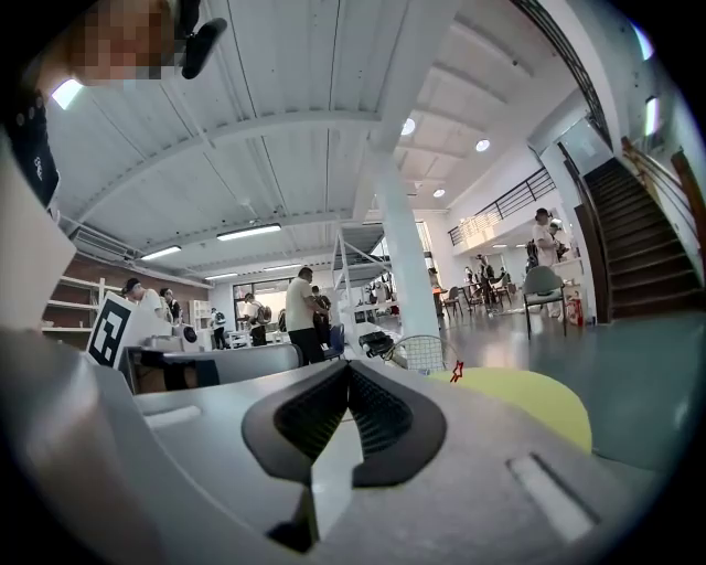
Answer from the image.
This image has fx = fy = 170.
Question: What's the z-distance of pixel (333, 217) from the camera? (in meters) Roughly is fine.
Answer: I'd say 3.03 meters.

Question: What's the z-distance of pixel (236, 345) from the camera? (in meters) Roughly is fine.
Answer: I'd say 3.58 meters.

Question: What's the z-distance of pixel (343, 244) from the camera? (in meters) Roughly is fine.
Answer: I'd say 1.56 meters.

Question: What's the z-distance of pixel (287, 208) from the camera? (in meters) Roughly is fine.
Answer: I'd say 2.66 meters.

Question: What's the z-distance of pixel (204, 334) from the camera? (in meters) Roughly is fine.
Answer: I'd say 4.41 meters.

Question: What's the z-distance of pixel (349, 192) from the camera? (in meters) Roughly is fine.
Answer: I'd say 2.56 meters.

